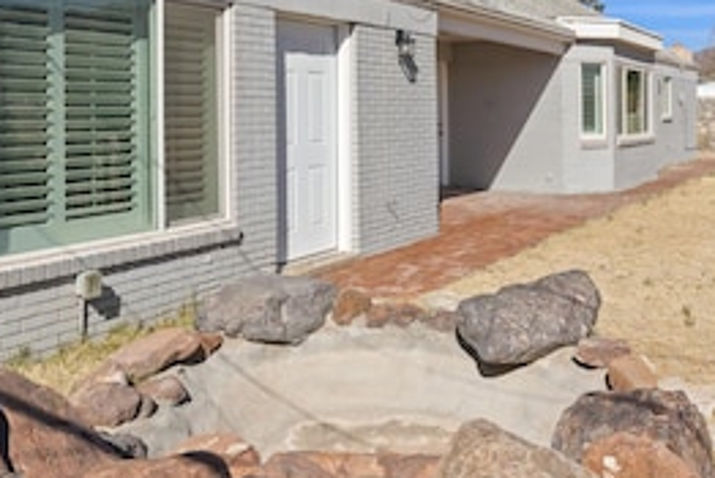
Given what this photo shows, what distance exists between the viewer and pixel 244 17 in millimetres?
7706

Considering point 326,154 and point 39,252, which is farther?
point 326,154

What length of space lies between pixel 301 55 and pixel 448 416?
15.6 feet

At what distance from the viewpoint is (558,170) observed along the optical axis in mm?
14986

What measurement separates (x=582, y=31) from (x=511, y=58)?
150 centimetres

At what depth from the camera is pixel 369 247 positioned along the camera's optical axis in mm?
9855

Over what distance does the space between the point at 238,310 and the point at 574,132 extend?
34.5 ft

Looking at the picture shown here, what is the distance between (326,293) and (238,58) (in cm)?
287

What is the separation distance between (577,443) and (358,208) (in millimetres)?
5956

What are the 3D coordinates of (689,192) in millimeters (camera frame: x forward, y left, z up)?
(15337, -6661, 884)

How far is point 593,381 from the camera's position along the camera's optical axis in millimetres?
5000

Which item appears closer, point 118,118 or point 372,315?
point 372,315

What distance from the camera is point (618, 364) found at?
4853mm

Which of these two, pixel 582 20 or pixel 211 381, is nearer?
pixel 211 381

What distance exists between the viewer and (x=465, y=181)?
16.2 metres

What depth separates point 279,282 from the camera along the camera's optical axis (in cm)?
595

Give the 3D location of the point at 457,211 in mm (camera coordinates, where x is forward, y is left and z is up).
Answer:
(13193, -1663, 464)

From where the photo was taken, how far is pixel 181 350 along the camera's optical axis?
5.53m

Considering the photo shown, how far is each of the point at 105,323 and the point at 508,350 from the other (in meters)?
3.29

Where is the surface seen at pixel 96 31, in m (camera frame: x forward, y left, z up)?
(6.57, 1.95, 1.63)

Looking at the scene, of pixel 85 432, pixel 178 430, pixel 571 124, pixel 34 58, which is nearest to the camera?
pixel 85 432

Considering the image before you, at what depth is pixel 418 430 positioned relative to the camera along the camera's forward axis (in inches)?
216

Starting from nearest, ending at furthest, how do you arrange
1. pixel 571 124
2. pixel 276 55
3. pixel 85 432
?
1. pixel 85 432
2. pixel 276 55
3. pixel 571 124
